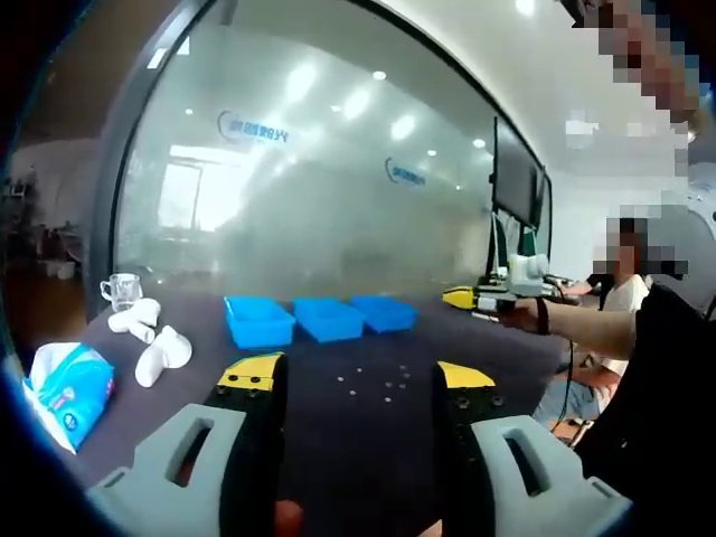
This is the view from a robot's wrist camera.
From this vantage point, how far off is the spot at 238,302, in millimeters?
Approximately 484 mm
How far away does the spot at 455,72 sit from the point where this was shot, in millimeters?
Approximately 1144 mm
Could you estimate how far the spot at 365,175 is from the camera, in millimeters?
Approximately 854 mm
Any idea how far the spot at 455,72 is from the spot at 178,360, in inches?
Approximately 74.3 in
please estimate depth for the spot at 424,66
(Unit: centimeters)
Approximately 97.0 cm
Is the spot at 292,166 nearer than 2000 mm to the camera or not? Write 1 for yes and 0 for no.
1
